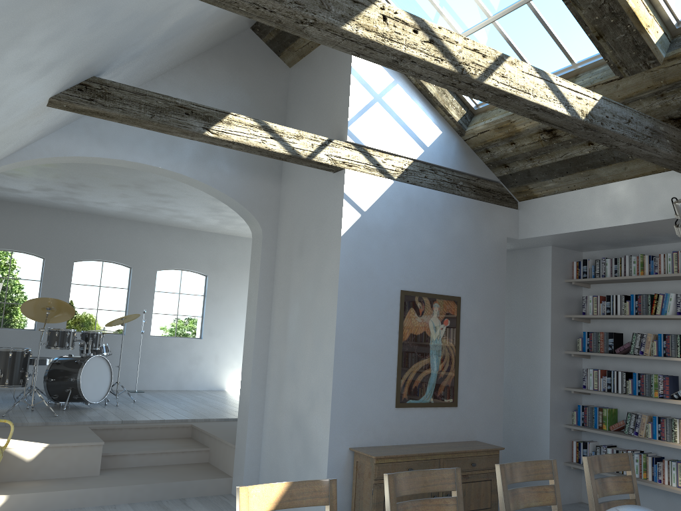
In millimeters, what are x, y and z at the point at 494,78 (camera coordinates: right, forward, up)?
(885, 3391, 1019)

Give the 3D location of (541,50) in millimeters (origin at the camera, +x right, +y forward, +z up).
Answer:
(1704, 4995, 1732)

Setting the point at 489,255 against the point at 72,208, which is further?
the point at 72,208

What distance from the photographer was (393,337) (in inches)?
208

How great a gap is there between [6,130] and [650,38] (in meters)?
4.51

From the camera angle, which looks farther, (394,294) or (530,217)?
(530,217)

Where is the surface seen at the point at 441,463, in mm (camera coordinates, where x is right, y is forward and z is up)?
(867, 5040, -1776)

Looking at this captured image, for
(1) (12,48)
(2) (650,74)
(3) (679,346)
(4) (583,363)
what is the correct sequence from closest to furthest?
(1) (12,48), (2) (650,74), (3) (679,346), (4) (583,363)

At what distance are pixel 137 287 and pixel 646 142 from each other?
856 centimetres

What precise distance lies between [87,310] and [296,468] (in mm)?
6237

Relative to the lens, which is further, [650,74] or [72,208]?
[72,208]

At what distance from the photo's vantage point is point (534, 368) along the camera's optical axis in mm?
6550

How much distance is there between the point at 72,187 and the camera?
8.17 m

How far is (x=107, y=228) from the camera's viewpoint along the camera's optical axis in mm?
10199

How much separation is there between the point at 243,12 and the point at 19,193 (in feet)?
24.2

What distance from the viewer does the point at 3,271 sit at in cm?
941

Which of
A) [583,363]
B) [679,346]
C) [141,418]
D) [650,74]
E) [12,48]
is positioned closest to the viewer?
[12,48]

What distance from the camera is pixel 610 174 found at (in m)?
5.35

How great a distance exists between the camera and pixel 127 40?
3.78 m

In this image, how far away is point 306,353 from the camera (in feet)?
17.5

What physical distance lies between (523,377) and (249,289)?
322 centimetres

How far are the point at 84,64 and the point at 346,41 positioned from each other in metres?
1.81

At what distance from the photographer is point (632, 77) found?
174 inches
